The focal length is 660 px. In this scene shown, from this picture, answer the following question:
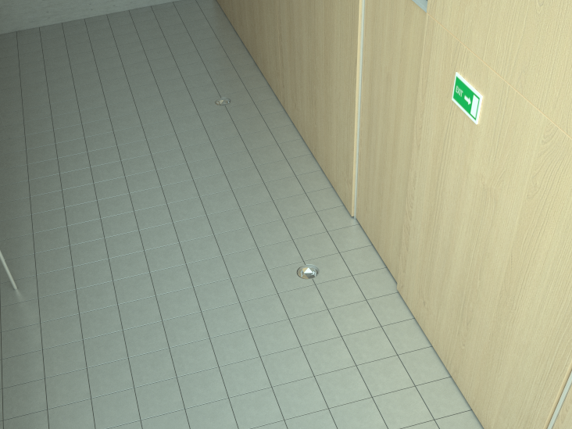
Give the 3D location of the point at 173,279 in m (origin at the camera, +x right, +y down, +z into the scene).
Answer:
(-0.96, 0.53, 5.73)

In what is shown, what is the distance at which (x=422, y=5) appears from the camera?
4.41 metres

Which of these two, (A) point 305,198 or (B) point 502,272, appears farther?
(A) point 305,198

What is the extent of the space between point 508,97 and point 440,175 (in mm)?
903

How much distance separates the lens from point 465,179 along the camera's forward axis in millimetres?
4099

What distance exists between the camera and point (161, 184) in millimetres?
6962

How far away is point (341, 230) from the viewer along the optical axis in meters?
6.17

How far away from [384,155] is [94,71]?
512cm

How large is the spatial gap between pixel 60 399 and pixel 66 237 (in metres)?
2.03

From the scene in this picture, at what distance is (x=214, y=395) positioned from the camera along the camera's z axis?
4.63m

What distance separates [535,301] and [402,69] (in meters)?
1.96

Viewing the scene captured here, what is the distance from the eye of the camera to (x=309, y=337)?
5.06 metres

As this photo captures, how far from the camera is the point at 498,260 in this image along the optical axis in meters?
3.83

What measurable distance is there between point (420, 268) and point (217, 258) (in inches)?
73.5

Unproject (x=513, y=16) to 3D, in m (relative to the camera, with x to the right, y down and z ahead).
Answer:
(1.03, -0.85, 3.46)

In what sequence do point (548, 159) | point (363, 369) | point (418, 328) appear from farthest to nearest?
point (418, 328)
point (363, 369)
point (548, 159)

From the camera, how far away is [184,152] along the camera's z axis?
7.43 metres

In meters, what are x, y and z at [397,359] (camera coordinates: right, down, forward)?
(0.82, 1.04, 4.83)

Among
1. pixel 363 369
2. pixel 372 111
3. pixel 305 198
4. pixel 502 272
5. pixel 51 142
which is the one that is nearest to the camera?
pixel 502 272

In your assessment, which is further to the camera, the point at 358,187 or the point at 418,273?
the point at 358,187

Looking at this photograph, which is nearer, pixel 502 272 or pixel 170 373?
pixel 502 272

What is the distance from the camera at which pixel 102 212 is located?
662 cm

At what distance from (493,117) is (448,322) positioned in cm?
145
